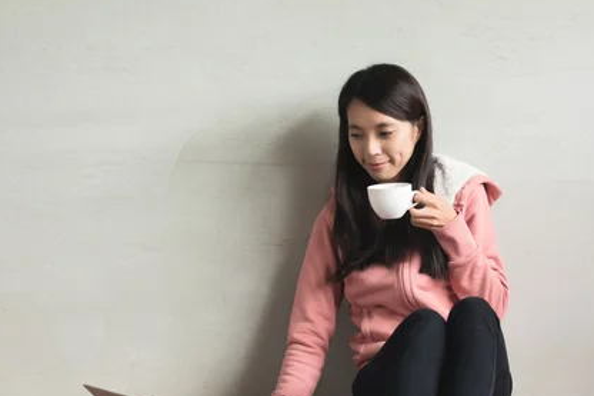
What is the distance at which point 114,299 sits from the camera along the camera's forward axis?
237 cm

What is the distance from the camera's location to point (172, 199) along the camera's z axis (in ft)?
7.74

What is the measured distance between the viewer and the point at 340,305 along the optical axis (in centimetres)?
234

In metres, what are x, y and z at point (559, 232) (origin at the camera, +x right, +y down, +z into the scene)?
(0.63, 0.08, 2.37)

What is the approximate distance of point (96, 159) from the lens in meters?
2.34

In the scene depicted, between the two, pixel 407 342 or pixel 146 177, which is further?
pixel 146 177

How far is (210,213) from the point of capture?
2363 millimetres

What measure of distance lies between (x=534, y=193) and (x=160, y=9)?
3.24ft

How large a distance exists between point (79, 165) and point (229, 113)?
0.38m

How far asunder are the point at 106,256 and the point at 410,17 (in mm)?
920

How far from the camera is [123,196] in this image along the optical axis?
92.8 inches

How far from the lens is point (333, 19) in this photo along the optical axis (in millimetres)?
2313

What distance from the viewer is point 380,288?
7.12ft

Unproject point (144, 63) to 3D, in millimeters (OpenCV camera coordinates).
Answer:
(-360, -318, 2327)

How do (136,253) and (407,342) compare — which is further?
(136,253)

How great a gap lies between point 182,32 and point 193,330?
716 millimetres

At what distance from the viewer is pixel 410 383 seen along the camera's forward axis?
5.66 feet

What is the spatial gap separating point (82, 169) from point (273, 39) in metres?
0.55

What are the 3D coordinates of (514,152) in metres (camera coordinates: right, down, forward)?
(0.52, -0.11, 2.34)

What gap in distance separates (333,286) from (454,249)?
1.11 feet
